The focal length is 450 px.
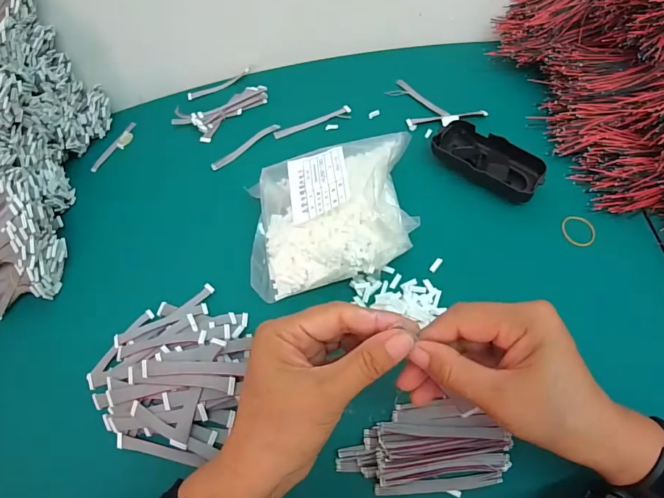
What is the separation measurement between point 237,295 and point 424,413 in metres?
0.182

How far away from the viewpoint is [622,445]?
18.4 centimetres

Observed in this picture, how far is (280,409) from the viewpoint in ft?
0.703

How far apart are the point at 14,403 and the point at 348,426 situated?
32.1cm

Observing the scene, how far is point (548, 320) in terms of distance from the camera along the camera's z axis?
0.202 metres

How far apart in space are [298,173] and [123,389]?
22.8 cm

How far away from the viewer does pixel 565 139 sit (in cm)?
40.3

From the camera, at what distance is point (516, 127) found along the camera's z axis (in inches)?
17.00

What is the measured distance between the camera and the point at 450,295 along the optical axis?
346 mm

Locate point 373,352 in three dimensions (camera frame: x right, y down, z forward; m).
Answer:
(0.021, 0.053, 0.224)

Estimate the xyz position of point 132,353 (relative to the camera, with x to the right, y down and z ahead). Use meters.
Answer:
(-0.166, 0.082, 0.335)

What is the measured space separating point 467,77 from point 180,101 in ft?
1.197

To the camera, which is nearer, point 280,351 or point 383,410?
point 280,351

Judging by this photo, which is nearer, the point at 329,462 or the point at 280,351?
the point at 280,351

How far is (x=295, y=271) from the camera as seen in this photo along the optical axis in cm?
35.0

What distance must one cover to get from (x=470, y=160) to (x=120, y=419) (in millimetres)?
382

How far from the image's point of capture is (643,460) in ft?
0.593

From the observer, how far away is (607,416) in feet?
0.622

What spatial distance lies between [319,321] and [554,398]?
0.428 feet

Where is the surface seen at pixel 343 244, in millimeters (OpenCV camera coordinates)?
(9, -3, 340)
